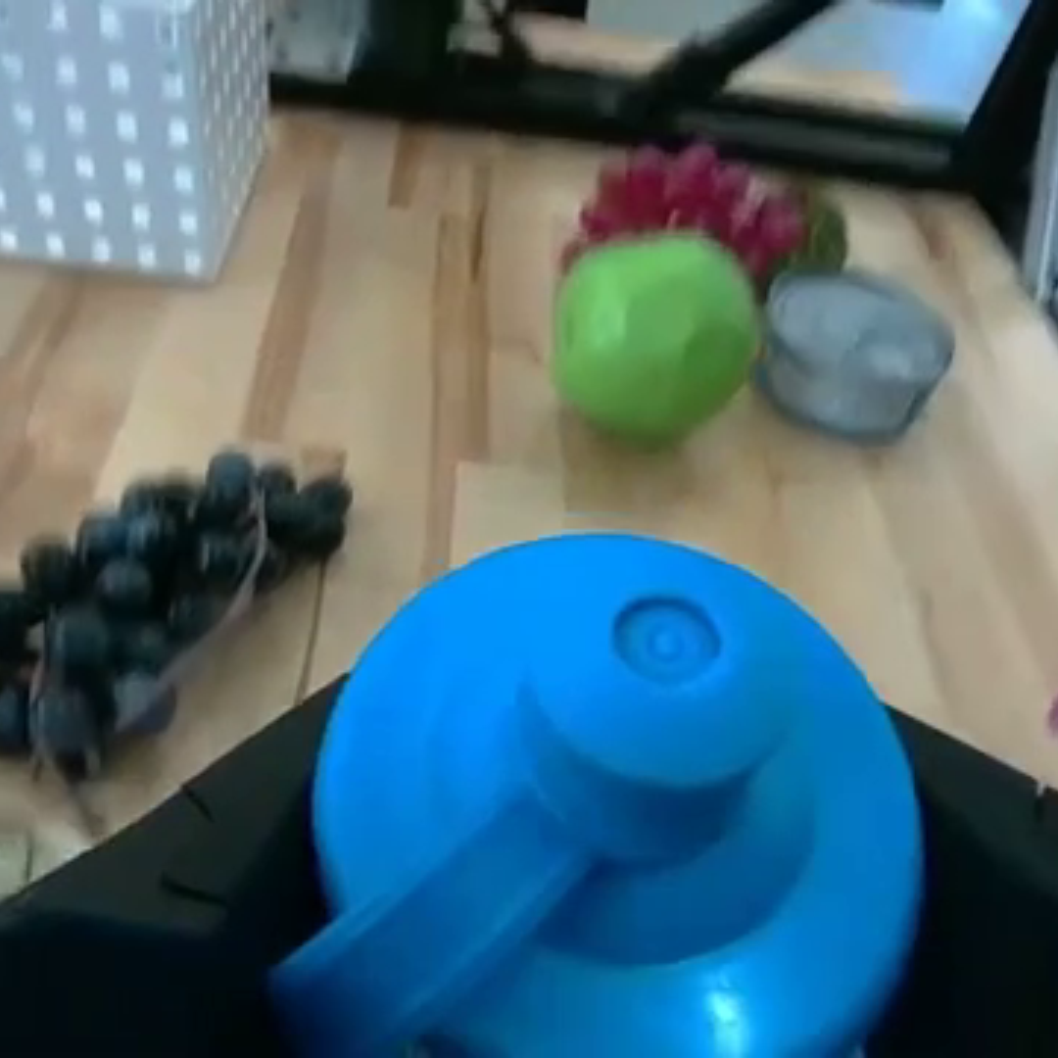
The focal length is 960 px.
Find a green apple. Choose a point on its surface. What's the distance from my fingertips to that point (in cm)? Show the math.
Where the fingertips would meet: pixel (588, 704), depth ~ 11.0 cm
Green apple: pixel (656, 304), depth ~ 35.5 cm
Forward = object depth - fingertip depth = 35.5 - 11.0 = 24.5 cm
Right of the fingertips ~ 4.8 cm
Down from the fingertips ~ -10.6 cm
Total distance = sqrt(forward**2 + right**2 + down**2) = sqrt(24.5**2 + 4.8**2 + (-10.6)**2) = 27.1 cm
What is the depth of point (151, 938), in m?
0.048
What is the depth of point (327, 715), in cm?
8.9
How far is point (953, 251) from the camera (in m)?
0.555
